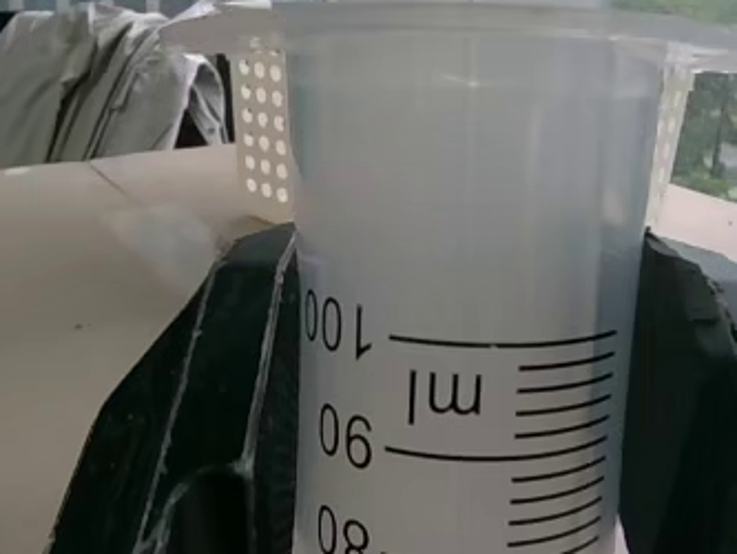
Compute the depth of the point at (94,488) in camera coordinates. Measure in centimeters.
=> The depth is 6.2 centimeters.
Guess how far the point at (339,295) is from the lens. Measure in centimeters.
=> It's 8.1 centimeters away.
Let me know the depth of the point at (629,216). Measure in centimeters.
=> 8.0 centimeters or so.
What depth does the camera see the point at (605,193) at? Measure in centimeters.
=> Somewhere near 7.7 centimeters.
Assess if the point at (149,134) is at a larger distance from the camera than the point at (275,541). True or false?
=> true
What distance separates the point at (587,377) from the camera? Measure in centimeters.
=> It's about 8.0 centimeters away.
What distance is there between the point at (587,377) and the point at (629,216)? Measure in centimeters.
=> About 1.5 centimeters apart.
